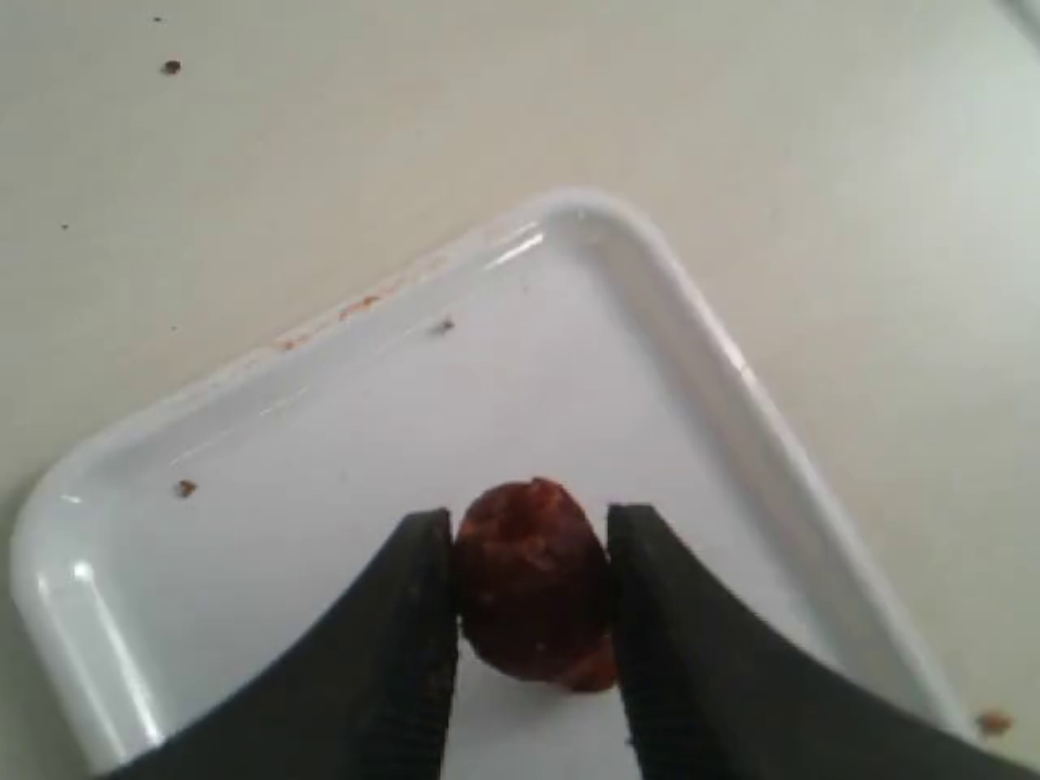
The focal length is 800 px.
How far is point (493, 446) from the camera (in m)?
0.23
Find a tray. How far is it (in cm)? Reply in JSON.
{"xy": [550, 348], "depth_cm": 24.4}
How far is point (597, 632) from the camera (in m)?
0.11
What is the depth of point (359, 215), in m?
0.25
